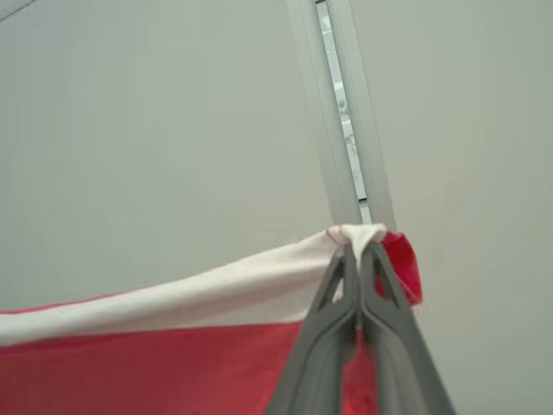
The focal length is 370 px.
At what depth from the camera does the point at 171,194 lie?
60.1 cm

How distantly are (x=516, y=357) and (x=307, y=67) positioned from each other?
1.510ft

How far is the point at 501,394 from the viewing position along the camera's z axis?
1.319 feet

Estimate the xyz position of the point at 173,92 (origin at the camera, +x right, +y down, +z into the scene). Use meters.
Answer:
(-0.150, -0.172, 0.593)

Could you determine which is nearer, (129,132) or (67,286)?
(129,132)

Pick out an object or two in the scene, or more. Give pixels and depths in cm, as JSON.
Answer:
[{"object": "metal post", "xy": [338, 105], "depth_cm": 48.9}]

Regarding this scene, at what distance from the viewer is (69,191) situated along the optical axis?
686mm

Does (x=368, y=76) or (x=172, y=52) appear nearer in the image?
(x=368, y=76)

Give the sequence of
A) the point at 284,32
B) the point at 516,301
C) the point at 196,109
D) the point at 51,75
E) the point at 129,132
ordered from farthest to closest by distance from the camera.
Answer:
1. the point at 51,75
2. the point at 129,132
3. the point at 196,109
4. the point at 284,32
5. the point at 516,301

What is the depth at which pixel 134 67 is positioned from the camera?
62.2 centimetres

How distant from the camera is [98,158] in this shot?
658 millimetres

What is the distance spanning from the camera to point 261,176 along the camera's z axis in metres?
0.538

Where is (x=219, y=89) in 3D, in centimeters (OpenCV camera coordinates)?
(-8.0, -17.0, 56.2)

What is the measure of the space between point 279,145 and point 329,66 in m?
0.125

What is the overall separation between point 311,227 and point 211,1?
358mm

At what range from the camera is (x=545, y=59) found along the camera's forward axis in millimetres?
385

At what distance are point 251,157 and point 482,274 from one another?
350 mm

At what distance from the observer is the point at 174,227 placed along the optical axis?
601 mm
